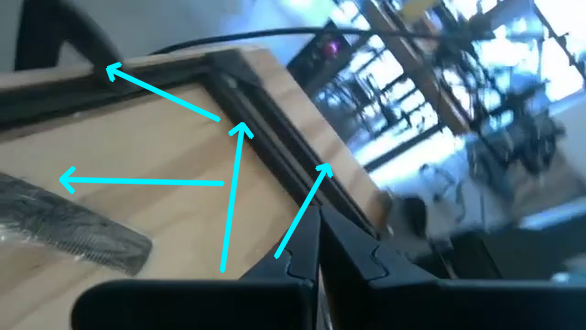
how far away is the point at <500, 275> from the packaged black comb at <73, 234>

37 cm

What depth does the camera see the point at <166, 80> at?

30 cm

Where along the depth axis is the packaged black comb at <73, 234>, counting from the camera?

20 cm

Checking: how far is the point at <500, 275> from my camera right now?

28 cm

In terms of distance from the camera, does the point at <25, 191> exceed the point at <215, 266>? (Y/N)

N

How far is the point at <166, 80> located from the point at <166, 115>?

4 cm

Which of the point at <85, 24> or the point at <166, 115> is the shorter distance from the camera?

the point at <85, 24>

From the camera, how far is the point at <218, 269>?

25 cm

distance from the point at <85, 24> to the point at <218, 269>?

23 cm

